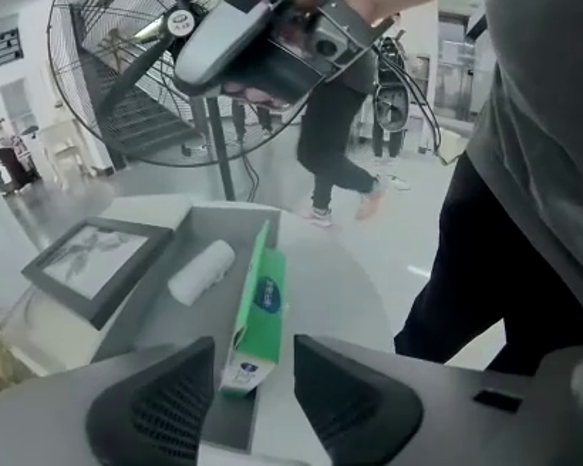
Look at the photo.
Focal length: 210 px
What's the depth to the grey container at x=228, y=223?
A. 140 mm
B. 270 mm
B
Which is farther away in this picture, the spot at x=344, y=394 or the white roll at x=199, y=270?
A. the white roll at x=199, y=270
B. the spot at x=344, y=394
A
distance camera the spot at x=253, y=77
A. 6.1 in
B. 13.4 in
A
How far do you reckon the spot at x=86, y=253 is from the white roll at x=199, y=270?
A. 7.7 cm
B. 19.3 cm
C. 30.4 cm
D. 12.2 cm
D
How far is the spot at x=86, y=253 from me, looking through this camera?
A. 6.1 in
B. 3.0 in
A
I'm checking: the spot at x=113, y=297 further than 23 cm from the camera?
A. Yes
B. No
B
